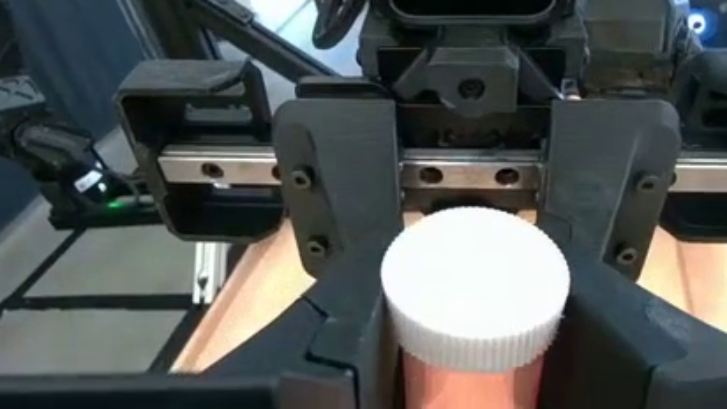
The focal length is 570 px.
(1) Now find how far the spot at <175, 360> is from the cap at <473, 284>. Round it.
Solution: 44 centimeters
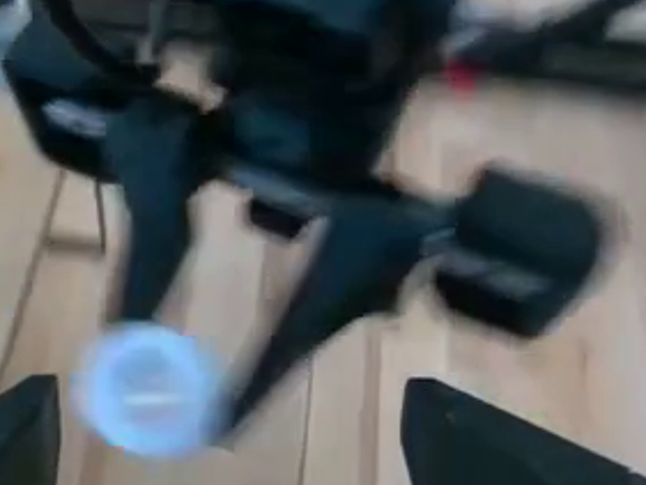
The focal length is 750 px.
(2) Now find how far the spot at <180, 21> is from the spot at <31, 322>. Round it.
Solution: 33 centimeters
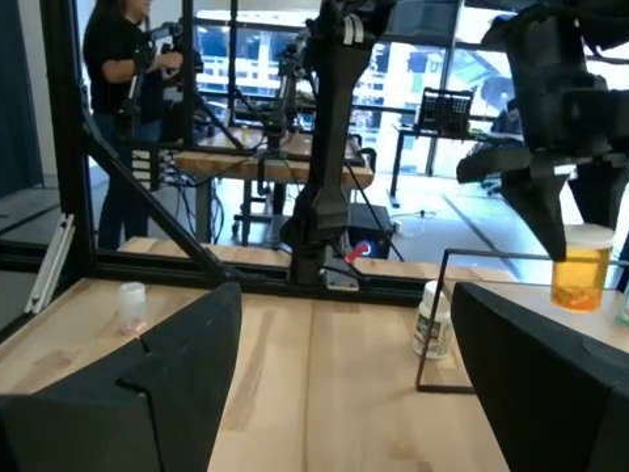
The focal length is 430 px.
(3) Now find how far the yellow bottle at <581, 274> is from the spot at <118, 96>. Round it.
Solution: 174 centimeters
